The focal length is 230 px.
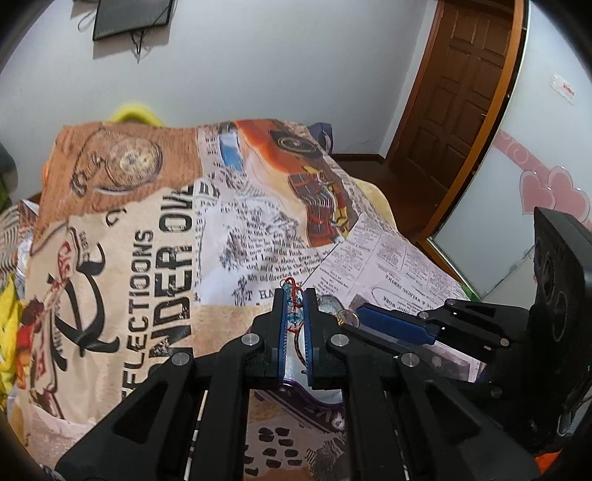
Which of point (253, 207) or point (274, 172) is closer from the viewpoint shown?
point (253, 207)

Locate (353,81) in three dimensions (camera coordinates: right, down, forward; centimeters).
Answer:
(40.6, -112.4, 131.5)

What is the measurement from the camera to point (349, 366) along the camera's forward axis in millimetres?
62

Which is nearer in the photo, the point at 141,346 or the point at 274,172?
the point at 141,346

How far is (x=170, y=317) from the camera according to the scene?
16.4 centimetres

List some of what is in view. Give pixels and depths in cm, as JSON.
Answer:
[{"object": "wooden door", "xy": [455, 92], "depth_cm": 114.1}, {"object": "box", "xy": [315, 399], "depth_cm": 12.9}]

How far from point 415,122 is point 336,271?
192.2 centimetres

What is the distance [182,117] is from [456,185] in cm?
147.3

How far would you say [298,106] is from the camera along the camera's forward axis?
1301 mm

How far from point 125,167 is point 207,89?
91.2cm

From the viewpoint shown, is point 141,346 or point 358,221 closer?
point 141,346

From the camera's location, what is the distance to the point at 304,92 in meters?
1.239

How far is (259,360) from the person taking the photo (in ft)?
0.229

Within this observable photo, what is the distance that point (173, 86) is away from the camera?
2.763 ft

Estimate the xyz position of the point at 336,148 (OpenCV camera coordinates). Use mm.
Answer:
(329, -732, 1738)

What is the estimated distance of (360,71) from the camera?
1.267m

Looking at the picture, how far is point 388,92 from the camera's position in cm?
150.9

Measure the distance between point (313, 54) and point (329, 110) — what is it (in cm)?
45.7
